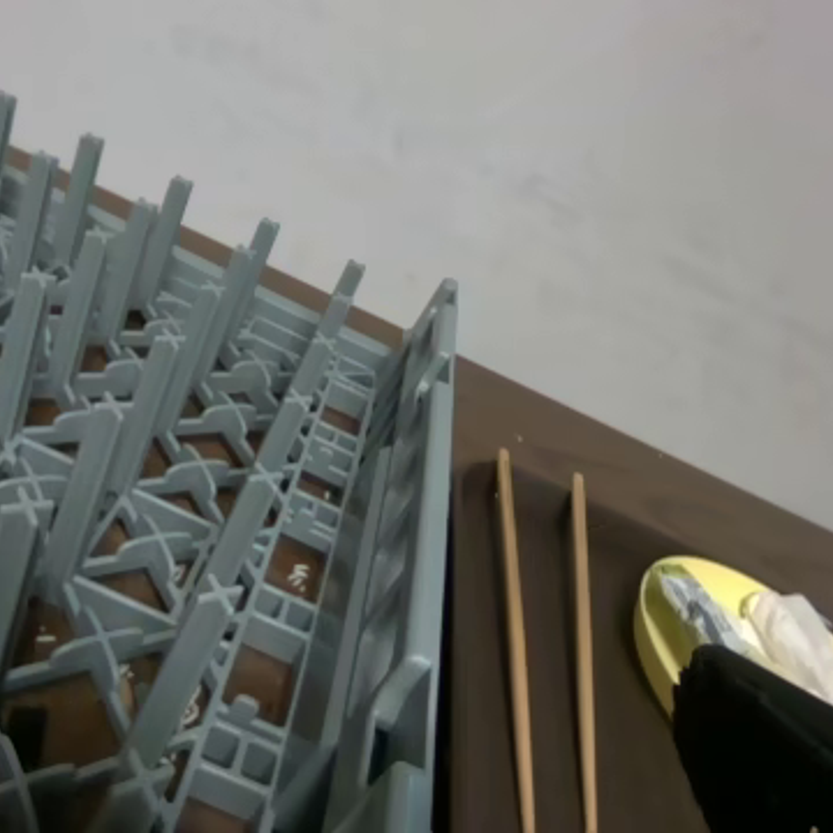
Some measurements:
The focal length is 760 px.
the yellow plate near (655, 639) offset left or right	6.5 inches right
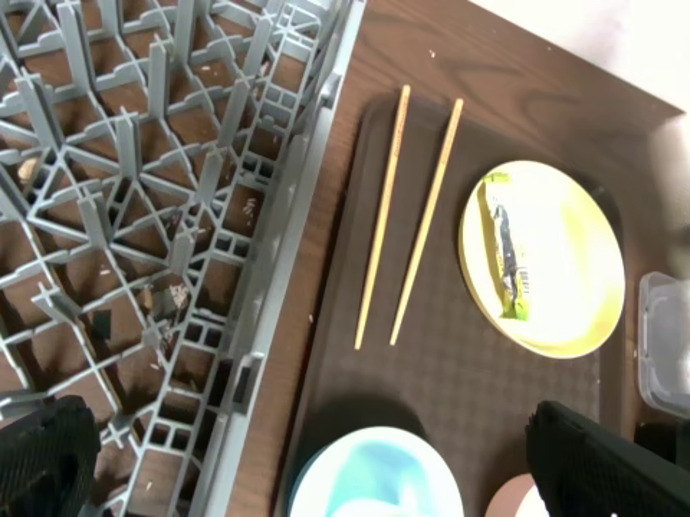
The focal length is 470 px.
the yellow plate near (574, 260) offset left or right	10.1 inches right
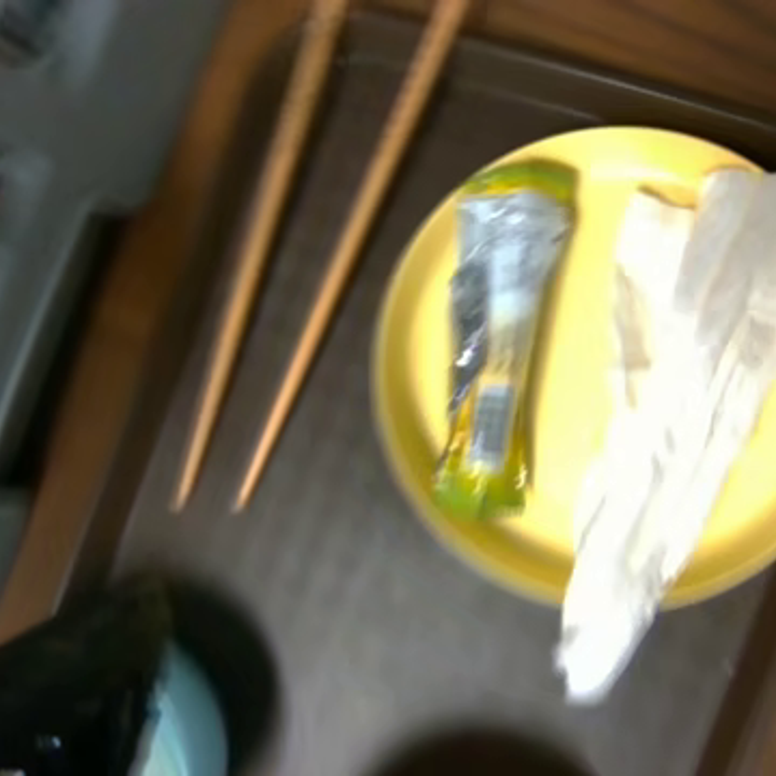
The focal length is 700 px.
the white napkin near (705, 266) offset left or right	3.3 inches right
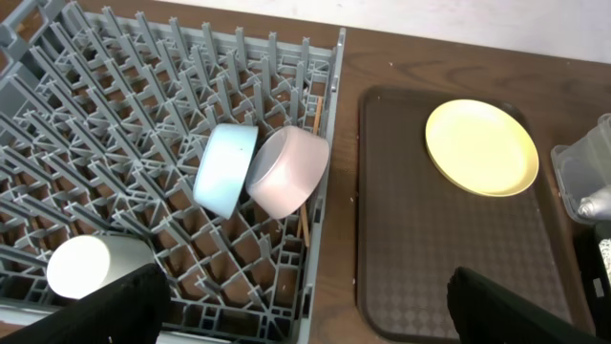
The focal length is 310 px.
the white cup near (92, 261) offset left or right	8.1 inches left
